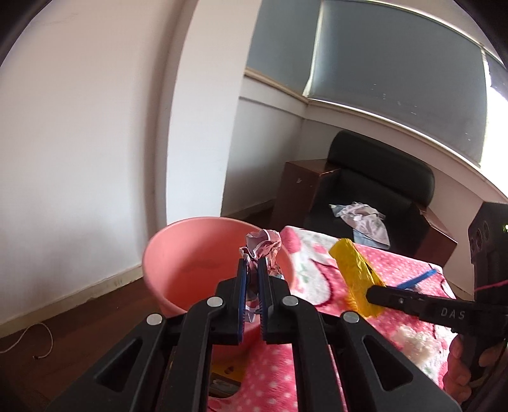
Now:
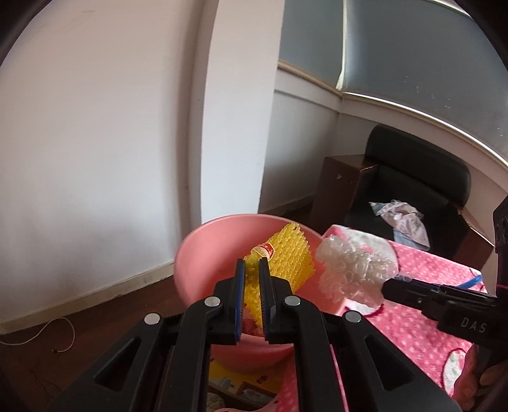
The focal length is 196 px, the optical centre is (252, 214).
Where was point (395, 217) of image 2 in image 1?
[355, 218]
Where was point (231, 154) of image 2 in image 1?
[195, 160]
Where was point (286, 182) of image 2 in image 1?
[249, 186]
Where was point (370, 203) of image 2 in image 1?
[331, 206]
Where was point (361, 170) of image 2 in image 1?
[320, 174]
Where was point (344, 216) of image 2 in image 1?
[304, 218]
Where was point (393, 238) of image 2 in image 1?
[352, 238]
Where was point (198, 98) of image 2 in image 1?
[166, 106]
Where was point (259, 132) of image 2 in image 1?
[222, 139]
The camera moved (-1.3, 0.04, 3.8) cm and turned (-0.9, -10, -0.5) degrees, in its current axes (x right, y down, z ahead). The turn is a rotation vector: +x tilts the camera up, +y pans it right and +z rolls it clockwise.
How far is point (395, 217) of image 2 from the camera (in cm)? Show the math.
In image 1: (355, 218)
Lens distortion: too large to triangulate
Depth ≈ 71.4 cm
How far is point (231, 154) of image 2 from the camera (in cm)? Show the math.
In image 1: (195, 160)
Lens distortion: small
Without the rotation = (195, 160) rotated by (0.9, 10, 0.5) degrees = (231, 158)
Shift in y = 158 − 154 = 4 px, too small to triangulate
Depth ≈ 63.0 cm
